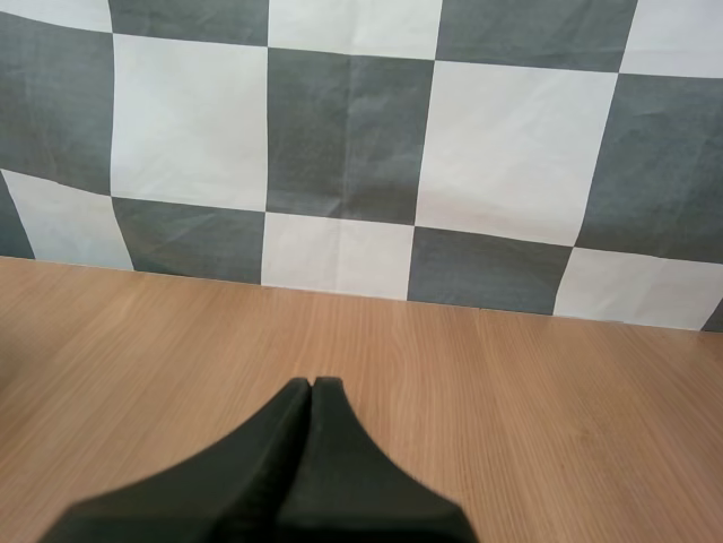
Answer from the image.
As seen in the photo, which lies farther from the camera: point column 477, row 496 or point column 416, row 241? Reply in plain English.
Between point column 477, row 496 and point column 416, row 241, the greater distance from the camera belongs to point column 416, row 241.
Note to self: check how much farther point column 109, row 95 is from the camera than point column 467, row 421. Reply in plain English.
The distance from the camera to point column 109, row 95 exceeds that to point column 467, row 421 by 10.8cm.
Say which is nearer to the lens: point column 251, row 330 or point column 245, row 415. Reply in plain English.
Looking at point column 251, row 330 and point column 245, row 415, the camera sits closer to point column 245, row 415.
How far off is point column 245, row 415 from point column 669, row 341? Reply in plain English.
A straight line from point column 669, row 341 to point column 245, row 415 would be 41.1cm long.
